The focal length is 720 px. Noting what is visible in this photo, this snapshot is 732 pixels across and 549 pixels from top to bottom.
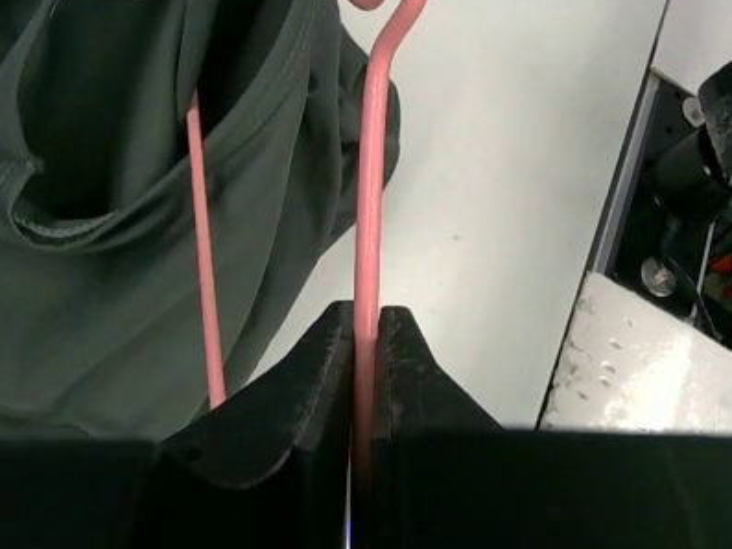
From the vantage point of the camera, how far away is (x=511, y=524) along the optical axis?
3.5cm

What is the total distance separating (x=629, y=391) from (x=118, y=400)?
1.058 ft

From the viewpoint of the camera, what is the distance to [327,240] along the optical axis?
0.436m

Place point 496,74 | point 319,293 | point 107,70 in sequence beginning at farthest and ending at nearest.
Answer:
point 496,74 > point 319,293 > point 107,70

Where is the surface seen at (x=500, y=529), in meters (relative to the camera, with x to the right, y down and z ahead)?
(0.007, 0.012, 0.035)

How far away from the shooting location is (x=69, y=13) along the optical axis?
0.204 metres

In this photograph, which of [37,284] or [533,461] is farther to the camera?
[37,284]

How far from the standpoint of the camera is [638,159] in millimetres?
537

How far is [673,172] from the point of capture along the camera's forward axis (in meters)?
0.507

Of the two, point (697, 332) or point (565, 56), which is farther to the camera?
point (565, 56)

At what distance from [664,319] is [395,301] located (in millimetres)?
201

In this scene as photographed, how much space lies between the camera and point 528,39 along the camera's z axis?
549 mm

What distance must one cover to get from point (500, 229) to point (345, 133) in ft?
0.404

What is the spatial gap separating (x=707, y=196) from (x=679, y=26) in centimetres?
20.0

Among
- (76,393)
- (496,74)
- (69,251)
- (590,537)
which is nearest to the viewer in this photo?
(590,537)

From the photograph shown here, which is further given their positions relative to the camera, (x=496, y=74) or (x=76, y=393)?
(x=496, y=74)

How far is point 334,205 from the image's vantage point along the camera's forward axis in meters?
0.436

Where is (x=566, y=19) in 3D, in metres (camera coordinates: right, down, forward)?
(0.163, -0.208, 0.570)

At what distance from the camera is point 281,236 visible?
16.55 inches

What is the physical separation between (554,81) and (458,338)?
22.7 centimetres

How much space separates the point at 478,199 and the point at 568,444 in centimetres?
45.9

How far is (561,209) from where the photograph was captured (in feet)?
1.656

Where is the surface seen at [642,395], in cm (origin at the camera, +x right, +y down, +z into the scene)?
(18.3, 8.0, 47.3)
